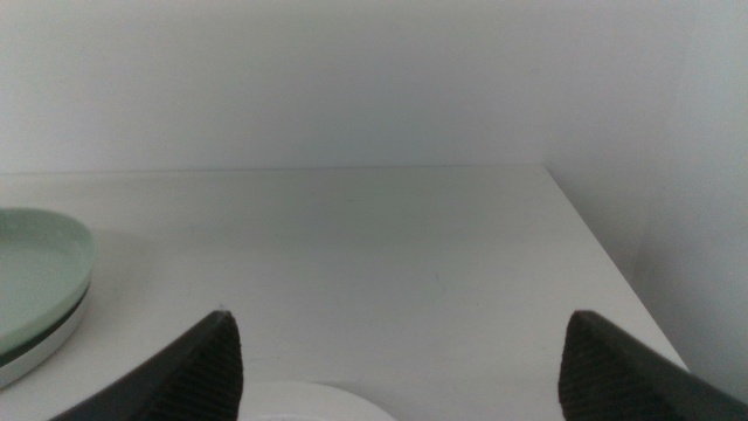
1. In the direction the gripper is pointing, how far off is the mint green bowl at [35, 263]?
approximately 30.6 centimeters
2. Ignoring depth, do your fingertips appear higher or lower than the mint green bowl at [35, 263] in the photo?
lower
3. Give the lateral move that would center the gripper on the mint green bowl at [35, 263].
29.5 centimeters left
